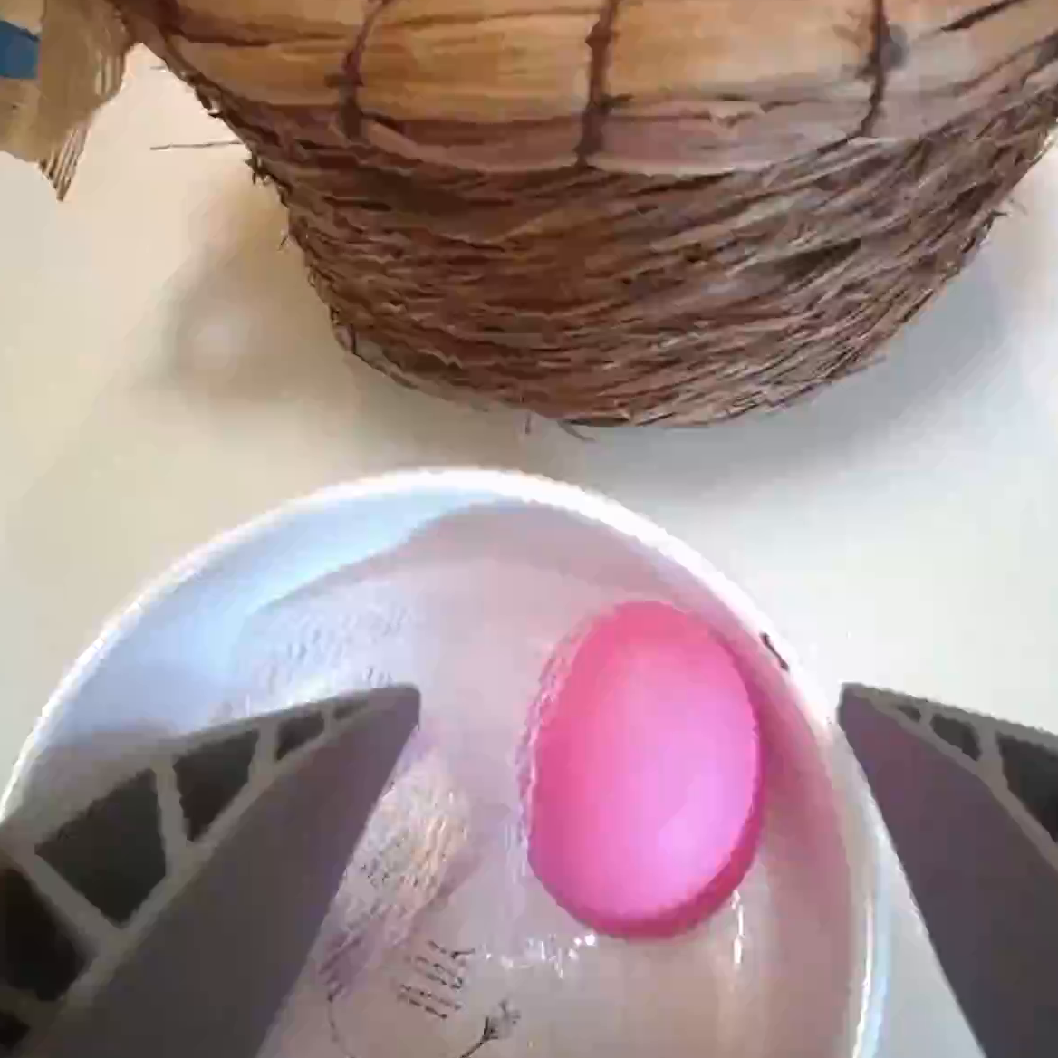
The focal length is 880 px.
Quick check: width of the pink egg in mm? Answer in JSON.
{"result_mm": 36}
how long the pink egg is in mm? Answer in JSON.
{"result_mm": 51}
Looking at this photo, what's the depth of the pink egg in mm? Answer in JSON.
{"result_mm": 129}
